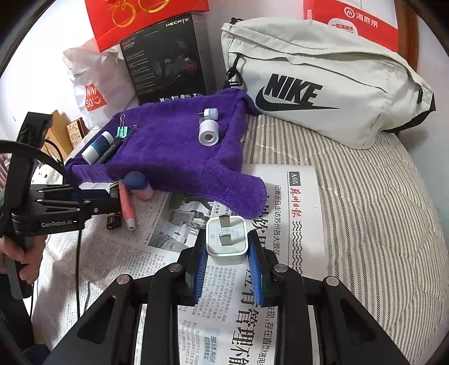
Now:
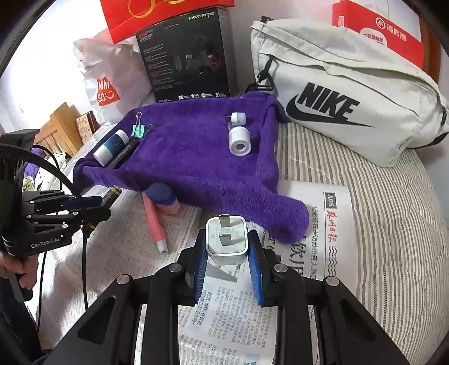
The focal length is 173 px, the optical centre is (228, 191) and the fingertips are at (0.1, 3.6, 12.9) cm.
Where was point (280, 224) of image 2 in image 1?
[241, 201]
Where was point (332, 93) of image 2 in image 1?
[296, 80]
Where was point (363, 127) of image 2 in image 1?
[329, 110]
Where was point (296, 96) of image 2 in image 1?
[263, 88]
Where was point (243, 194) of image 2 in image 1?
[204, 174]
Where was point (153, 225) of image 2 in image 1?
[124, 206]
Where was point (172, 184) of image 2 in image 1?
[146, 172]
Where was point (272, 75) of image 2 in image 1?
[240, 71]
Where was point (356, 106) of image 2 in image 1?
[319, 90]
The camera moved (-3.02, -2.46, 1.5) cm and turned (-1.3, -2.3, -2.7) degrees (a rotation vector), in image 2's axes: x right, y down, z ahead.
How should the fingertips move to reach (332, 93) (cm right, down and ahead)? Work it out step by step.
Match in image 1: (296, 80)
Lens distortion: too large to triangulate
Estimated depth ≈ 17.8 cm
Right of the camera ≈ 14.5 cm
Down from the camera ≈ -13.6 cm
From the fingertips = (right, down, depth) - fingertips = (14.5, -13.6, 17.8) - (0.1, 3.6, 12.9) = (14.4, -17.2, 4.9) cm
Would the fingertips close on that exact spot? no
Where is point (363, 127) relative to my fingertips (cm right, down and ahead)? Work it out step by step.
Match in image 1: (329, 110)
Lens distortion: too large to triangulate
Estimated depth ≈ 17.6 cm
Right of the camera ≈ 19.1 cm
Down from the camera ≈ -9.0 cm
From the fingertips = (right, down, depth) - fingertips = (19.1, -9.0, 17.6) - (0.1, 3.6, 12.9) = (19.0, -12.6, 4.7) cm
Would the fingertips close on that exact spot? no
